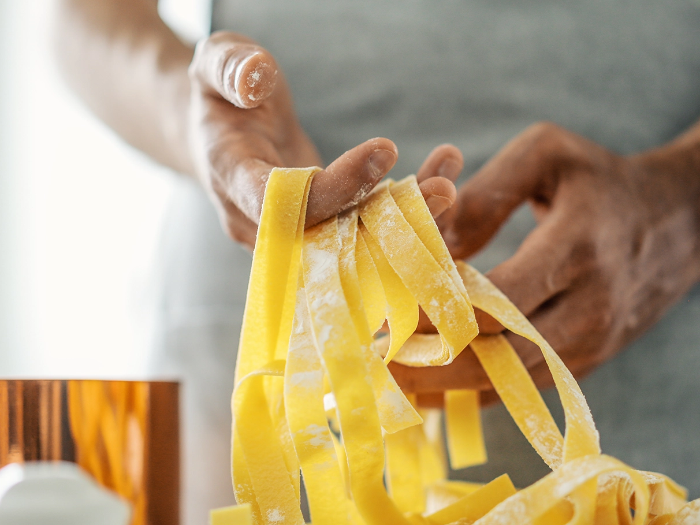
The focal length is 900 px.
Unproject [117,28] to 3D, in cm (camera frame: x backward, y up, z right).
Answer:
(-70, 18, -18)

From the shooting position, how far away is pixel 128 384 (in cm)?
44

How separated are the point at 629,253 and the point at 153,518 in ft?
0.99

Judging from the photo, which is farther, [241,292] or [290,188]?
[241,292]

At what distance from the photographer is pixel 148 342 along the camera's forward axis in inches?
29.8

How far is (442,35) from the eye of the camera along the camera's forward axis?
2.15 ft

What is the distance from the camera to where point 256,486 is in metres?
0.35

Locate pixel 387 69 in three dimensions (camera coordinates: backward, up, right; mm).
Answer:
(-658, 140, 27)

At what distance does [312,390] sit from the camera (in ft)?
1.09

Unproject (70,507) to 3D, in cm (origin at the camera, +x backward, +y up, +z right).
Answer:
(-22, -6, -7)

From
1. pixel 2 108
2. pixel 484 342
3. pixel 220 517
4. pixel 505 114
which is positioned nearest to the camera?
pixel 220 517

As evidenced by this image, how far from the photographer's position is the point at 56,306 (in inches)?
86.4

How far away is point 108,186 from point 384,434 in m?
1.88

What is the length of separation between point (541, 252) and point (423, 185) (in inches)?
4.2

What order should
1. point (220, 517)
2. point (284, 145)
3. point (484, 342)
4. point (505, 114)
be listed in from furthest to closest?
point (505, 114)
point (284, 145)
point (484, 342)
point (220, 517)

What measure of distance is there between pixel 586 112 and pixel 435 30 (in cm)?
12

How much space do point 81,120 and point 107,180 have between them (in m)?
0.22

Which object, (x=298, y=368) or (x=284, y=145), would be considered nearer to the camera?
(x=298, y=368)

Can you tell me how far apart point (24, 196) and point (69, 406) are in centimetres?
204

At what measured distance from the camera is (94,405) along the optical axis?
0.42m

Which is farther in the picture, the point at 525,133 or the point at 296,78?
the point at 296,78

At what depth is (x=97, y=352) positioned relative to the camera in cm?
207

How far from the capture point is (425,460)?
17.1 inches
